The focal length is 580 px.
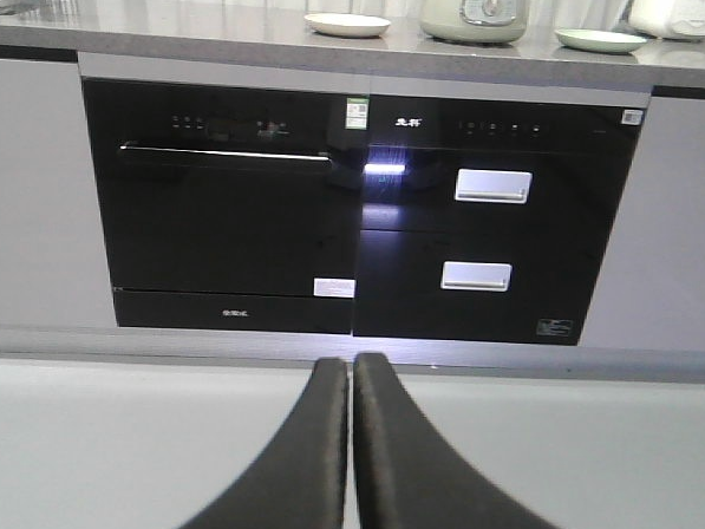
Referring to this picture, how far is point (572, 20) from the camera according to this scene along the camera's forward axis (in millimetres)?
1724

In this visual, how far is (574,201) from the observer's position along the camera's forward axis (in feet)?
4.36

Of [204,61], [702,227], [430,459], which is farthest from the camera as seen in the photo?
[702,227]

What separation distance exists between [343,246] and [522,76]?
0.53m

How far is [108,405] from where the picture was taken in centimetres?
137.3

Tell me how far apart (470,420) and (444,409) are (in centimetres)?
6.7

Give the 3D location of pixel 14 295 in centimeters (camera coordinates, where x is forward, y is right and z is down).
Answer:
(139.9, -80.2, 7.4)

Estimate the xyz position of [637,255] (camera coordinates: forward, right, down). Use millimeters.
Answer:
(1400, 671, -21)

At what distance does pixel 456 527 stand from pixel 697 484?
1.48 metres

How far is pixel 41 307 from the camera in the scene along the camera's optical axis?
4.663ft

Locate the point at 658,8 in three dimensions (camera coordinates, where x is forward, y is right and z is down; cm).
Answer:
(155.0, 80.8, -67.7)

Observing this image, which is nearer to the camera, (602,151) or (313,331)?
(602,151)

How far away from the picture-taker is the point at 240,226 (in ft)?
4.36

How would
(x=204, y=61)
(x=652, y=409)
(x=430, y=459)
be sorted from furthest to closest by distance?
(x=652, y=409) > (x=204, y=61) > (x=430, y=459)

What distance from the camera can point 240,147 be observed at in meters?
1.24

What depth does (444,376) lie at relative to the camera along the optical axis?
1.56 metres

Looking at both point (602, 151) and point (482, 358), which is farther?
point (482, 358)

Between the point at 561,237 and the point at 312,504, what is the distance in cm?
139.9

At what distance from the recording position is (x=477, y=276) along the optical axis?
4.671 feet

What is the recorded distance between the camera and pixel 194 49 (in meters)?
1.14

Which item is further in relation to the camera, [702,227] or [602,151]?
[702,227]

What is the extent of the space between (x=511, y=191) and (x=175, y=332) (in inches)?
34.82

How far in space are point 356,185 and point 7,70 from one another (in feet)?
2.43
